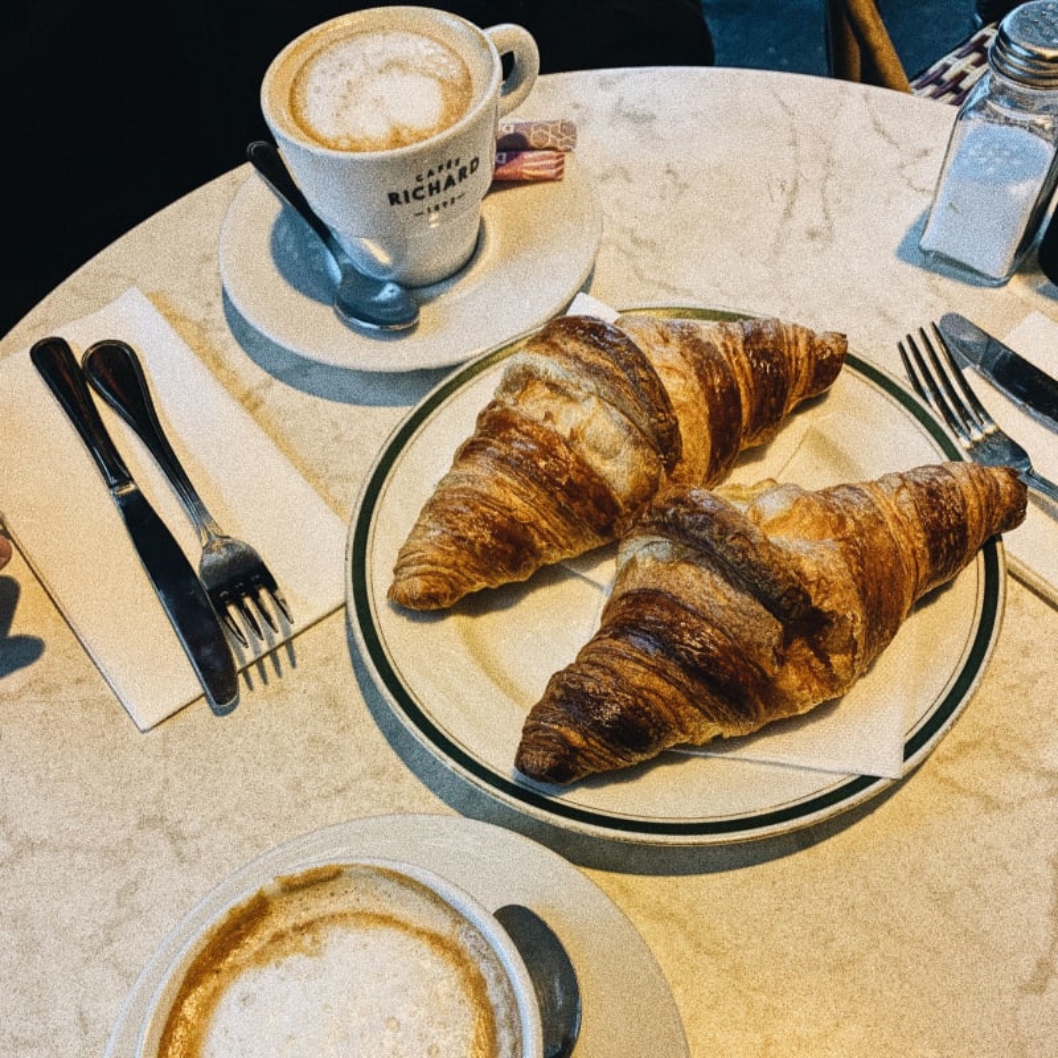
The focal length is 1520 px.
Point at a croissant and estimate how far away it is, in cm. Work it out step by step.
Pixel: (758, 610)
Edge pixels: (516, 757), (1012, 471)
Apparent size = √((1012 - 516)² + (757 - 471)²) = 573 px
Real size ≈ 19.8 cm
Distance = focal length × real size / apparent size = 1520 × 19.8 / 573 = 52.5 cm
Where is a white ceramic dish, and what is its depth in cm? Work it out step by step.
Pixel: (558, 611)
Edge pixels: (352, 627), (992, 638)
Apparent size = √((992 - 352)² + (638 - 627)²) = 640 px
Real size ≈ 23.2 cm
Distance = focal length × real size / apparent size = 1520 × 23.2 / 640 = 55.1 cm
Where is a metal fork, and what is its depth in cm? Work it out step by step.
Pixel: (218, 549)
Edge pixels: (97, 343), (263, 636)
Apparent size = √((263 - 97)² + (636 - 343)²) = 337 px
Real size ≈ 13.6 cm
Distance = focal length × real size / apparent size = 1520 × 13.6 / 337 = 61.3 cm
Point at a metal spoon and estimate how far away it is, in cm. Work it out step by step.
Pixel: (352, 282)
Edge pixels: (250, 144), (398, 329)
Apparent size = √((398 - 250)² + (329 - 144)²) = 237 px
Real size ≈ 10.3 cm
Distance = focal length × real size / apparent size = 1520 × 10.3 / 237 = 66.1 cm
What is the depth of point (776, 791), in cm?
51.4
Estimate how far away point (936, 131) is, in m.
0.724
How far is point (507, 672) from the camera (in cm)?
56.1
